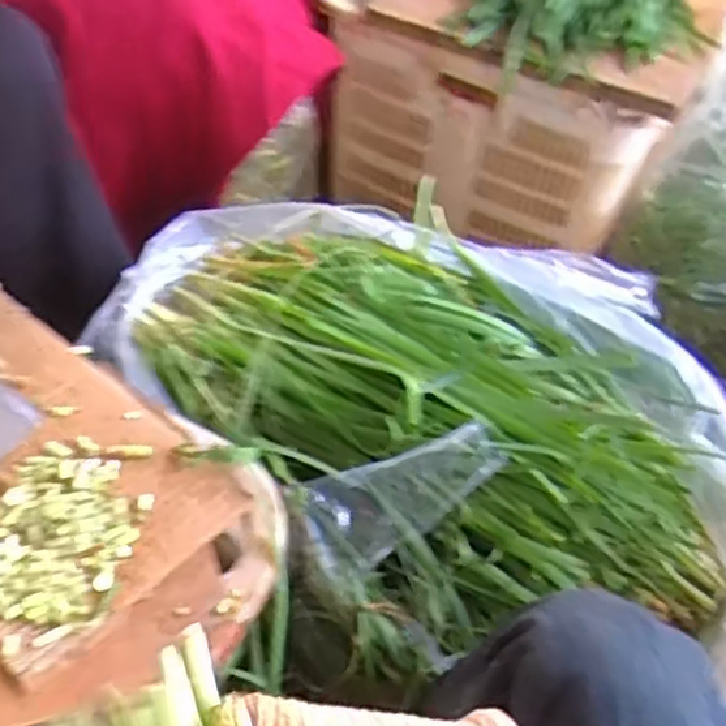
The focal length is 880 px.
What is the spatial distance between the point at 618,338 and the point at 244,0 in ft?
1.758

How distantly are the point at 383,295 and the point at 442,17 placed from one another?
414mm

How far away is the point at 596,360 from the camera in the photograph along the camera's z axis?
2.392ft

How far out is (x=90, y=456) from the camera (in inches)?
21.84

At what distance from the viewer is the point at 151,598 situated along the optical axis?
502 mm

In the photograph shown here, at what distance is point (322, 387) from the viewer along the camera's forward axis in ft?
2.280

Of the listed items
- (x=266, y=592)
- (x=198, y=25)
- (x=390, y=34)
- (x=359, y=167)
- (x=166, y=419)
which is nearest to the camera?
(x=266, y=592)

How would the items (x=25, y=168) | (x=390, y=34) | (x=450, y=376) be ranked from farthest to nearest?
(x=390, y=34) > (x=25, y=168) > (x=450, y=376)

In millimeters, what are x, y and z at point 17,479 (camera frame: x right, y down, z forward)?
(-218, 73, 540)

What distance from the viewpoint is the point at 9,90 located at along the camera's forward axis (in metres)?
0.752

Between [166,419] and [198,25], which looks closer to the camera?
[166,419]

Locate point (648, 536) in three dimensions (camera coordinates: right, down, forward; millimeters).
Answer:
(210, 129, 654)

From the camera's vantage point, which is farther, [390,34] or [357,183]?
[357,183]

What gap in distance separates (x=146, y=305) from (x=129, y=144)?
32.3 centimetres

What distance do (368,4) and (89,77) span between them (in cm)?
33.4

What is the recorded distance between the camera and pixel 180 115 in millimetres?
969

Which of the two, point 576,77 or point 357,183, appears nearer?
point 576,77

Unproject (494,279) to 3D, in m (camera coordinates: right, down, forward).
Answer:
(0.115, -0.073, 0.788)

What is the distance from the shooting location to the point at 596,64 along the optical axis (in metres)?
0.933

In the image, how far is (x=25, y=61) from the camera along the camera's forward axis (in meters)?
0.750

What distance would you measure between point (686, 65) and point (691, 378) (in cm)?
44.9

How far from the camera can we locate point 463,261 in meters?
0.806

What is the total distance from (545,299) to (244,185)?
0.502 meters
